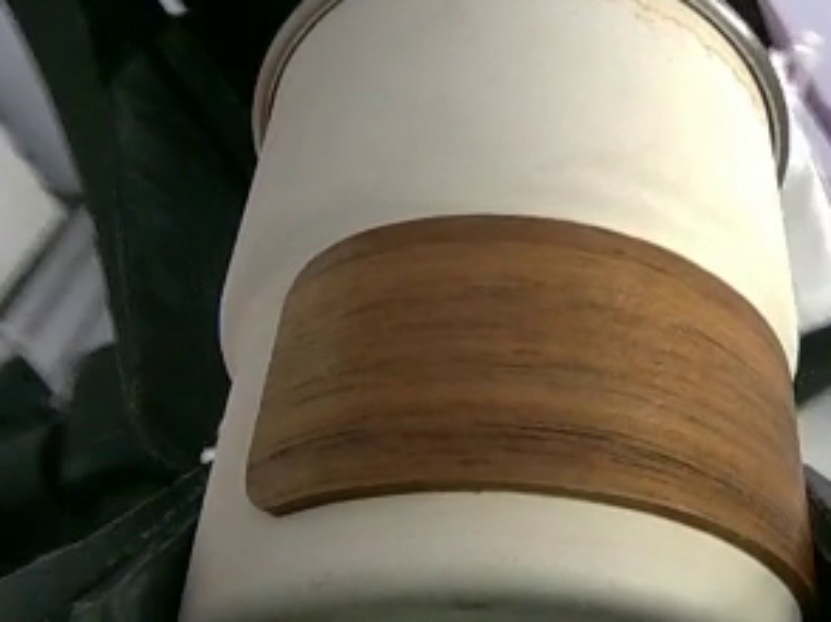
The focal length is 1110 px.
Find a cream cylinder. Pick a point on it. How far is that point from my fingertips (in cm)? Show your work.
Where the fingertips would meet: pixel (517, 478), depth: about 14.9 cm
Cream cylinder: pixel (498, 572), depth: about 8.7 cm
Ahead = object depth - fingertip depth = 8.7 - 14.9 = -6.2 cm
Right of the fingertips: about 0.1 cm
Down from the fingertips: about 0.0 cm
Distance = sqrt(ahead^2 + right^2 + down^2) = sqrt((-6.2)^2 + 0.1^2 + 0.0^2) = 6.2 cm
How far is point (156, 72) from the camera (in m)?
0.20
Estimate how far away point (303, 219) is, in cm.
11.6
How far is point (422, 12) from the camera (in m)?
0.13
